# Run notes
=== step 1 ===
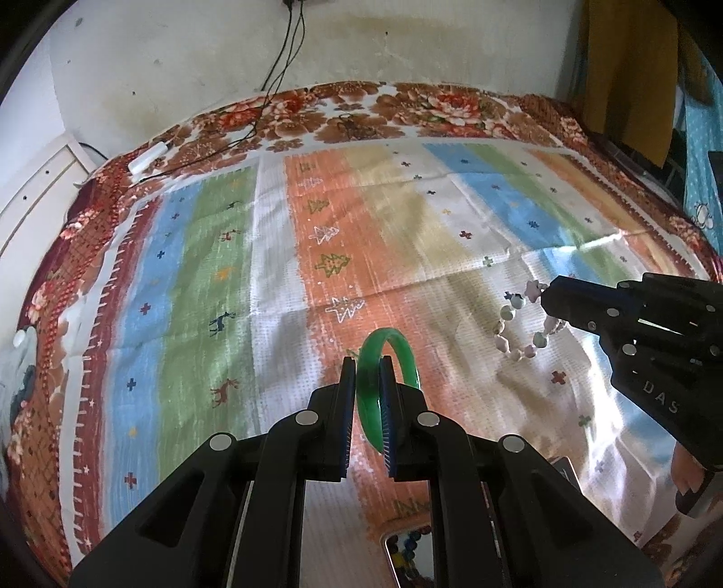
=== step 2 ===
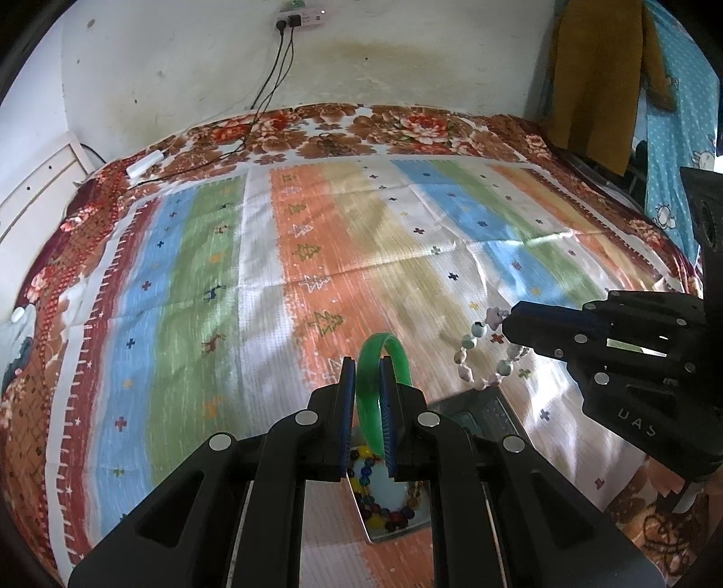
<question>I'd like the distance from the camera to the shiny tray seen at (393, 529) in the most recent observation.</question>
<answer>It's about 17.1cm away.</answer>
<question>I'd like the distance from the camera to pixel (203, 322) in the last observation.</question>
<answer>Around 30.4cm.</answer>
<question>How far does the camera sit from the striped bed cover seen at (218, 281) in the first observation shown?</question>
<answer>31.9cm, roughly.</answer>
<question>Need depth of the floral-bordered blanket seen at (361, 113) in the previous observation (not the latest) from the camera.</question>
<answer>It's roughly 66.6cm from the lens.</answer>
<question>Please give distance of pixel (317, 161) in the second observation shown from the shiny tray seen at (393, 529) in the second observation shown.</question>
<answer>I'd say 73.5cm.</answer>
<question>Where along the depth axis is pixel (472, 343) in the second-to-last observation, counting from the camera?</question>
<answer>Maybe 26.9cm.</answer>
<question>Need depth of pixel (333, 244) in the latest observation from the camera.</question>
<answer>That's 42.0cm.</answer>
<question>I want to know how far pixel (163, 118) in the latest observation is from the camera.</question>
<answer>I'd say 63.7cm.</answer>
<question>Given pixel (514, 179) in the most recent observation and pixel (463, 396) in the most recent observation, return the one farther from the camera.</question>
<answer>Looks like pixel (514, 179) in the most recent observation.</answer>
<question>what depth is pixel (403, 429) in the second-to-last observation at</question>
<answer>Roughly 7.2cm.</answer>
